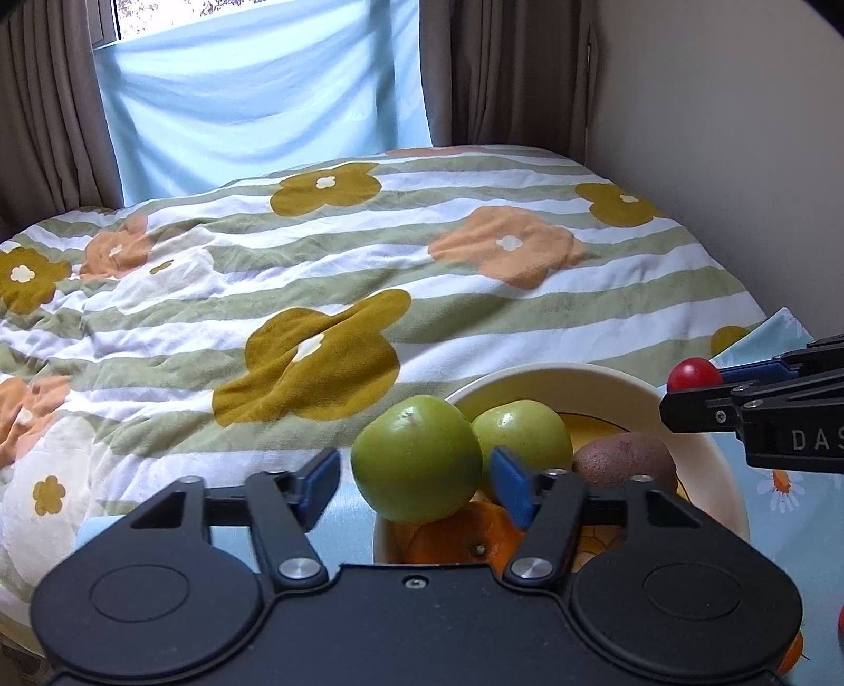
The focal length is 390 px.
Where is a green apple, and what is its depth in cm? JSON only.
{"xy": [417, 463], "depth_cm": 13.3}
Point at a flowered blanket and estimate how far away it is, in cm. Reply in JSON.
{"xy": [224, 334], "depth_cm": 58.3}
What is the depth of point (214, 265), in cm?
69.5
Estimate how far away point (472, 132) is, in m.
1.19
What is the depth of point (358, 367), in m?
0.50
